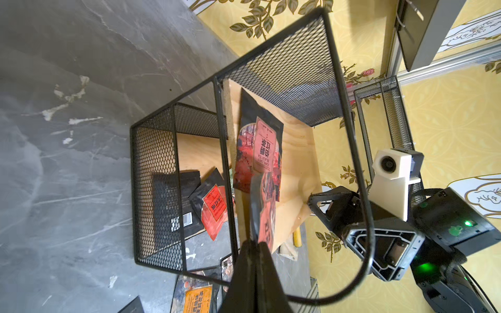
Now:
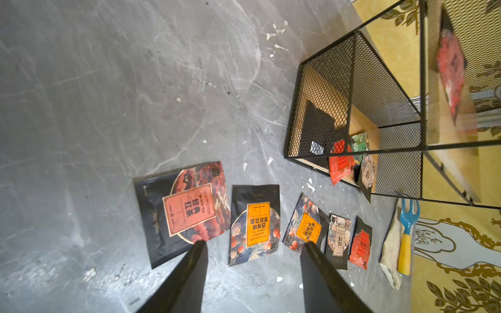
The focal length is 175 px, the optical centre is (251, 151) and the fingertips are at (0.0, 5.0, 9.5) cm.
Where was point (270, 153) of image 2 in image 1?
[110, 271]
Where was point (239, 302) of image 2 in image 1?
out of view
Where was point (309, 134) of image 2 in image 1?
[164, 214]
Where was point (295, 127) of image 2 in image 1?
[141, 217]
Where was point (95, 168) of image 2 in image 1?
out of view
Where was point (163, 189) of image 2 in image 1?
out of view
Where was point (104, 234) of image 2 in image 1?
out of view
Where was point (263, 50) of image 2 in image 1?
[44, 141]
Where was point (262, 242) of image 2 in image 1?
out of view
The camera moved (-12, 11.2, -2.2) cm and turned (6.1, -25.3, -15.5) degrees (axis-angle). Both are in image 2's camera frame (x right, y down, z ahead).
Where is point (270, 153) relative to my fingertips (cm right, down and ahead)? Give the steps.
Same point in image 1: (110, 271)
Lens distortion: small
Without the rotation = (110, 271) rotated by (-6.1, 25.3, 15.5) degrees = (181, 241)
Parallax in x = 181 − 270 = -89 px
Pixels from centre = 181 − 251 = -70 px
Depth = (focal length × move right − pixels from centre × move ahead) ÷ parallax = (175 × (-12) − (-70) × (-2.2)) ÷ (-89) = (-2100 − 154) ÷ (-89) = -2254 ÷ (-89) = 25.3 cm
Right of the camera = (x − centre x) × depth ÷ focal length = (270 − 251) × 25.3 ÷ 175 = 2.7 cm
Down from the camera = (y − centre y) × depth ÷ focal length = (153 − 151) × 25.3 ÷ 175 = 0.3 cm
From the fingertips = (right, down, depth) − fingertips = (2.7, 0.3, 25.3) − (0.0, 5.0, 9.5) = (2.7, -4.7, 15.8) cm
If I closed now, would that point be between the fingertips? no
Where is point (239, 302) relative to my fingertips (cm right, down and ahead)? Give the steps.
Same point in image 1: out of view, so can't triangulate
Estimated depth ≈ 22.0 cm
Right of the camera ≈ -1.6 cm
Down from the camera ≈ 17.8 cm
From the fingertips = (right, down, depth) − fingertips = (-1.6, 17.8, 22.0) − (0.0, 5.0, 9.5) = (-1.6, 12.8, 12.5) cm
If I closed now, would that point be between the fingertips? no
